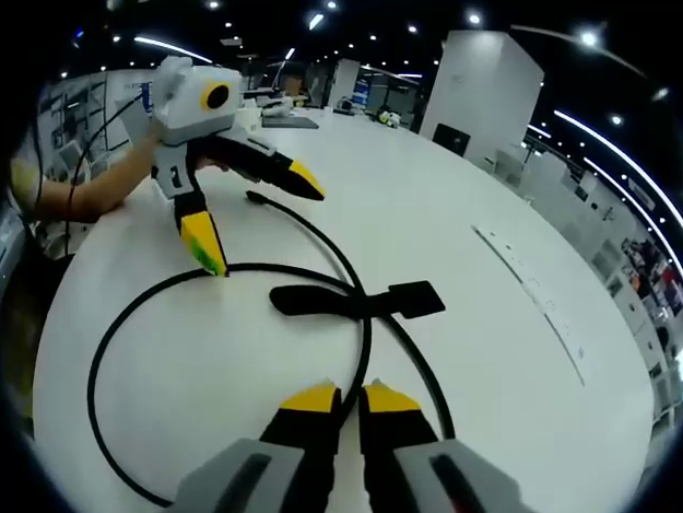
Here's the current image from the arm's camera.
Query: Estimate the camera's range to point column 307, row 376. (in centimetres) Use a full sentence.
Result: From where the picture was taken, point column 307, row 376 is about 12.0 cm away.
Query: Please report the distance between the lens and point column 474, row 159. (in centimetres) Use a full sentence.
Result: Relative to the camera, point column 474, row 159 sits at a depth of 226.9 cm.
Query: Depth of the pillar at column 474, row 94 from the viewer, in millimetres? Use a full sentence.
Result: The z-distance from the camera to the pillar at column 474, row 94 is 1933 mm.
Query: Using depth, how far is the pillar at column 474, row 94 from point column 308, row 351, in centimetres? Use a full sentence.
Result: Measured point to point, the pillar at column 474, row 94 and point column 308, row 351 are 318.7 cm apart.
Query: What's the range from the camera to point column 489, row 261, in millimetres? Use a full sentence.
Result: Looking through the camera, point column 489, row 261 is about 252 mm away.
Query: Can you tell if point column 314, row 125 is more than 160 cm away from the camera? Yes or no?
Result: no
